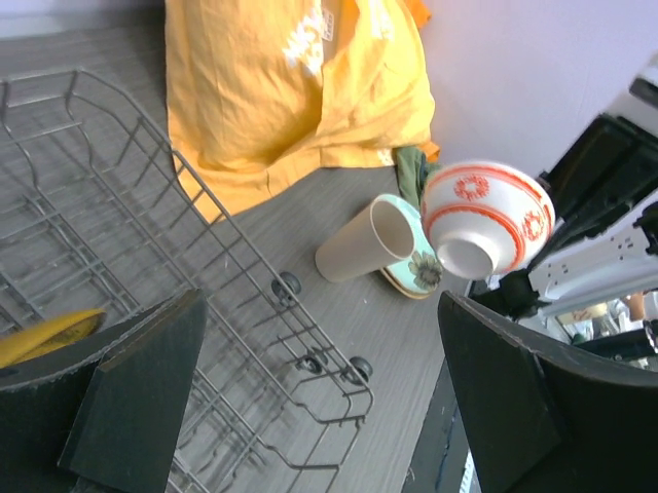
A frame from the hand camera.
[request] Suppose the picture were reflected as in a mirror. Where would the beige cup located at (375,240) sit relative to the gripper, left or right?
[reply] left
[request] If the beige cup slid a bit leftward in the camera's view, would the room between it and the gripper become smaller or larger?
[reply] smaller
